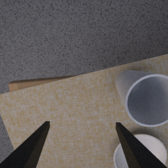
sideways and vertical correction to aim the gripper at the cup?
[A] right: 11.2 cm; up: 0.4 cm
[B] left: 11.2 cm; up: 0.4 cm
A
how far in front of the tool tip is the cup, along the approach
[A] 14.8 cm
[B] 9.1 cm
B
